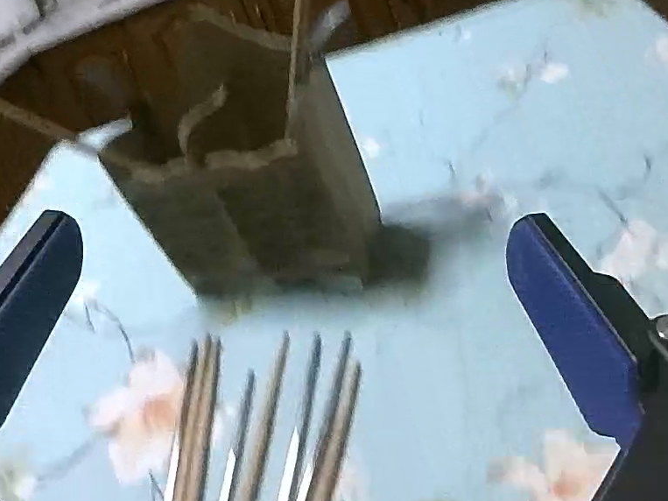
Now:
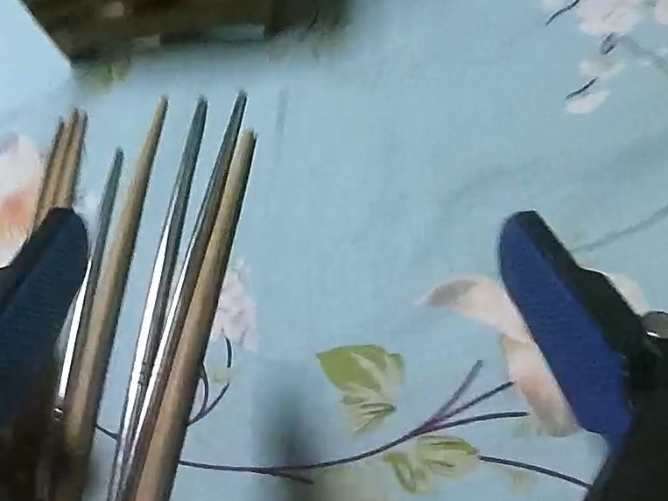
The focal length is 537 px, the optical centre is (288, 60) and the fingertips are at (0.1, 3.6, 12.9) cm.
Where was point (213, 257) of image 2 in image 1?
[333, 450]
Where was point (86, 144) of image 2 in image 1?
[221, 366]
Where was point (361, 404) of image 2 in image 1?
out of view
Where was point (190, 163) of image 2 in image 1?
[311, 384]
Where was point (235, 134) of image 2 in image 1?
[345, 363]
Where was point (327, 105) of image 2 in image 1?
[416, 344]
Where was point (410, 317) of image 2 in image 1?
[473, 487]
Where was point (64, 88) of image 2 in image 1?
[191, 313]
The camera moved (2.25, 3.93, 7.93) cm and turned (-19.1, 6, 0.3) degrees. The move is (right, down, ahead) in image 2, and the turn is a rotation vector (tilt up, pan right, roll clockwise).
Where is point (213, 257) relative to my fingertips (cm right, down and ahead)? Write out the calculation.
In image 1: (333, 450)
Lens distortion: too large to triangulate
Estimated depth: about 16.8 cm
Right of the camera: about -2.5 cm
Down from the camera: about 6.5 cm
From the fingertips = (right, down, depth) - fingertips = (-2.5, 6.5, 16.8) - (0.1, 3.6, 12.9) = (-2.6, 2.9, 3.9) cm
Between the fingers? no
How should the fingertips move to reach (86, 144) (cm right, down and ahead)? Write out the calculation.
In image 1: (221, 366)
Lens distortion: large, but it mostly cancels out here
Corrected for the turn = (221, 366) rotated by (19.1, -6, -0.3) degrees = (175, 164)
Parallax in x = 175 - 86 = 89 px
Pixels from centre = 175 - 288 = -113 px
Depth = (focal length * move right - pixels from centre * move ahead) / parallax = (537 * 2.25 - (-113) * 7.93) / 89 = (1208.25 - (-896.09)) / 89 = 2104.34 / 89 = 23.6 cm
Right of the camera: about -9.5 cm
Down from the camera: about 4.0 cm
From the fingertips = (right, down, depth) - fingertips = (-9.5, 4.0, 23.6) - (0.1, 3.6, 12.9) = (-9.6, 0.4, 10.7) cm
Between the fingers? no
